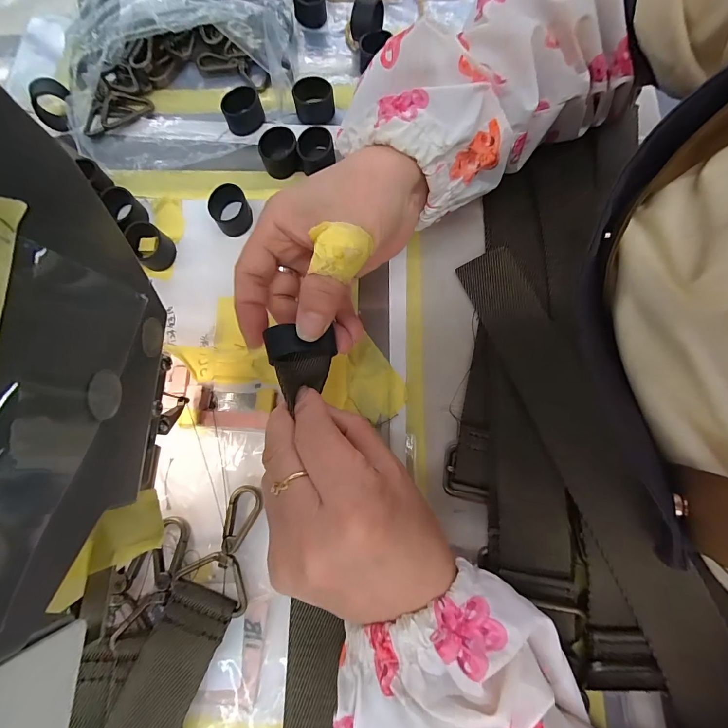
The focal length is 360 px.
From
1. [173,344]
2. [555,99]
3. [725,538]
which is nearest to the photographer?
[725,538]

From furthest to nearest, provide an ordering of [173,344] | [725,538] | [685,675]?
[173,344] → [685,675] → [725,538]

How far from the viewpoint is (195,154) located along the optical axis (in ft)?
0.904

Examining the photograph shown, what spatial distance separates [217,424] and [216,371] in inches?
1.39

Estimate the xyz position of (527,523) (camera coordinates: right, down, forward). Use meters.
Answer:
(0.089, 0.086, 0.193)

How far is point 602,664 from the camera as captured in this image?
0.170m

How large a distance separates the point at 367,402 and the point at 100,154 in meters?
0.286

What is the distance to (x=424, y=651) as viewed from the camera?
13.6 centimetres

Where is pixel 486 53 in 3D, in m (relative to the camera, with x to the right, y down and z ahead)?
(0.067, -0.170, 0.195)

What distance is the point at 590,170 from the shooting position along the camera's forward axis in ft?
0.815

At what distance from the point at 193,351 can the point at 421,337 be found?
154 mm

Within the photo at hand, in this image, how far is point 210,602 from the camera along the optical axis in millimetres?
192

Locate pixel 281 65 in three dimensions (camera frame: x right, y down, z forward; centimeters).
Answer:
(-6.7, -24.2, 28.8)

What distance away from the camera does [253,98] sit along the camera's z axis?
0.277 meters

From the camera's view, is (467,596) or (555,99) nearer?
(467,596)

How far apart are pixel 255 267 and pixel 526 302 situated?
163 millimetres

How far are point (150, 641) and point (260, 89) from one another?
1.268ft

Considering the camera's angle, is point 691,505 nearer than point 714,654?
Yes

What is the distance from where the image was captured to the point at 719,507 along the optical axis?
0.420 feet

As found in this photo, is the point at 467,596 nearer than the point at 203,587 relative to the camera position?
Yes

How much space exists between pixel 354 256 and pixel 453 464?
131 millimetres

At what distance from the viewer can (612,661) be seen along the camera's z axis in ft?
0.558

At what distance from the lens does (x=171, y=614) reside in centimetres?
18.7
